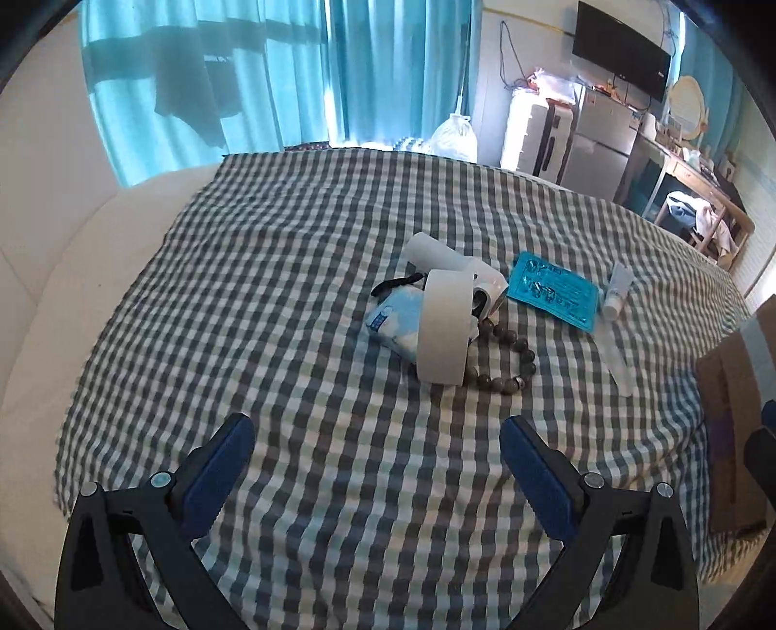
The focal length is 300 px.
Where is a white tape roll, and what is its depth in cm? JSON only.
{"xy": [446, 332], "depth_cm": 17.5}
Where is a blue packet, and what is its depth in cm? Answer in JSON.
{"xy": [553, 291], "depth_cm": 25.0}
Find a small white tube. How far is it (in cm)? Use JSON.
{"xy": [616, 293], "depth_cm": 23.8}
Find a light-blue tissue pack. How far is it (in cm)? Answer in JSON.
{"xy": [395, 317], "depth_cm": 22.2}
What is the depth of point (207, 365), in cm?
23.1
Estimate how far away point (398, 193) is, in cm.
33.0
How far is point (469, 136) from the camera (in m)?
1.179
